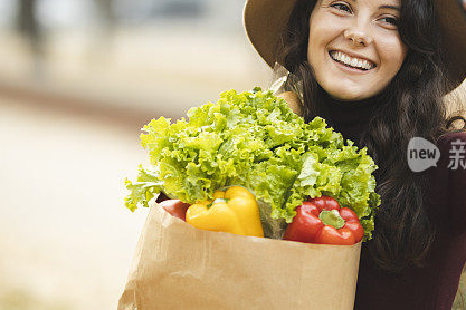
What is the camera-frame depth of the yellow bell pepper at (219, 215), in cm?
190.8
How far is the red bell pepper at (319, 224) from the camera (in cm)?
190.7
